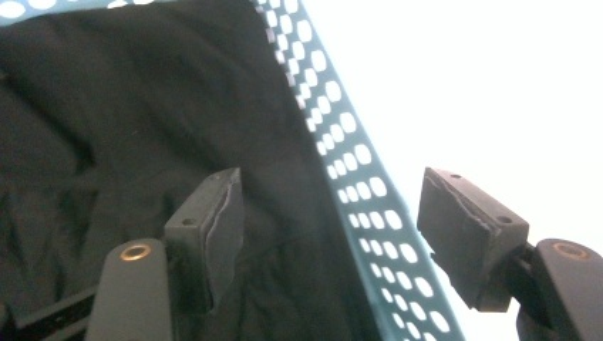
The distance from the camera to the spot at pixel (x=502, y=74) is 23.0 cm.
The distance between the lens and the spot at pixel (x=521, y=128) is 22.7 cm.
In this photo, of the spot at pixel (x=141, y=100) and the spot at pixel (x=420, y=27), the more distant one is the spot at pixel (x=420, y=27).
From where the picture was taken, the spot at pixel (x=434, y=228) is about 9.0 cm away.
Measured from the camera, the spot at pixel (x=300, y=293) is 16.9 cm away.
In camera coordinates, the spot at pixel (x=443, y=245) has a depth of 8.6 cm.
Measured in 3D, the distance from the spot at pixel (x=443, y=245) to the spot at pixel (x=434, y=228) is 0.6 cm.
